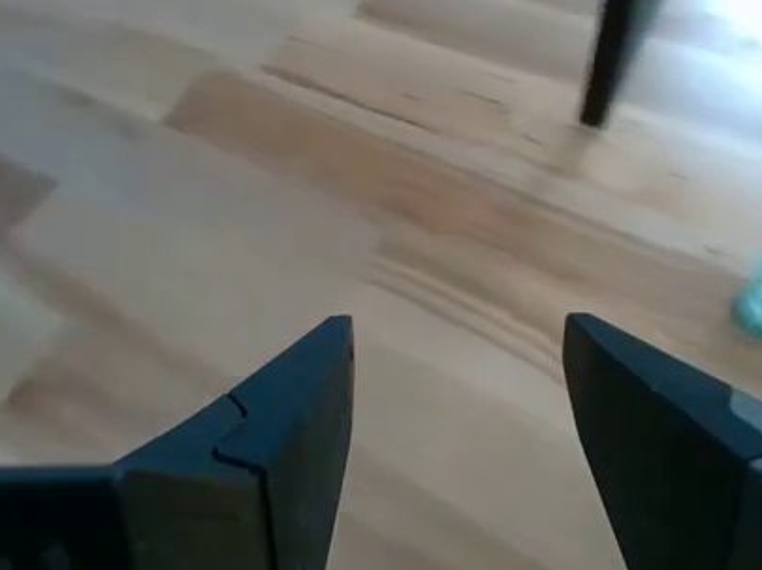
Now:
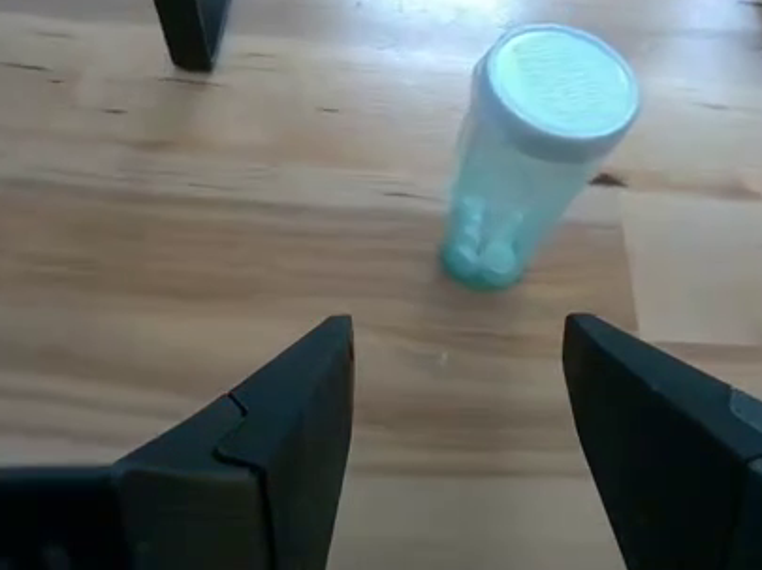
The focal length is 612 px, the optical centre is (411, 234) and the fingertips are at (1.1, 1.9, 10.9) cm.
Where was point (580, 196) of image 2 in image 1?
out of view
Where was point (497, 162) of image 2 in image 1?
out of view
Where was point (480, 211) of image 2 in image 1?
out of view
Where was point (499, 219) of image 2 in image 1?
out of view
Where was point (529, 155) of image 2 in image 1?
out of view
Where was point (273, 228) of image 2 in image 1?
[618, 248]
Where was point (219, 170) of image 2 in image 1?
[592, 198]
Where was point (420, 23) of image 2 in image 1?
out of view
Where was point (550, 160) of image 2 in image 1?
out of view
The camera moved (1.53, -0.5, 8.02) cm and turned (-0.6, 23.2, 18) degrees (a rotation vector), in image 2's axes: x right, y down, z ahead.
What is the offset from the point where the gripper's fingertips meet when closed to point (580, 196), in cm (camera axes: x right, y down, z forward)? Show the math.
Same point in image 1: out of view, so can't triangulate
Depth ≈ 17.0 cm
Right of the camera = (x - centre x) · depth / focal length = (580 - 411) · 17.0 / 612 = 4.7 cm
Down from the camera = (y - centre y) · depth / focal length = (196 - 234) · 17.0 / 612 = -1.1 cm
From the fingertips = (right, down, depth) - fingertips = (4.7, -1.1, 17.0) - (1.1, 1.9, 10.9) = (3.6, -3.0, 6.1) cm
Would the fingertips close on that exact spot? no
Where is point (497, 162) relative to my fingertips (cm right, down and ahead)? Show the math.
Same point in image 1: out of view, so can't triangulate
Depth ≈ 10.9 cm
Right of the camera = (x - centre x) · depth / focal length = (497 - 411) · 10.9 / 612 = 1.5 cm
Down from the camera = (y - centre y) · depth / focal length = (162 - 234) · 10.9 / 612 = -1.3 cm
From the fingertips = (right, down, depth) - fingertips = (1.5, -1.3, 10.9) - (1.1, 1.9, 10.9) = (0.4, -3.2, 0.0) cm
Would the fingertips close on that exact spot? no
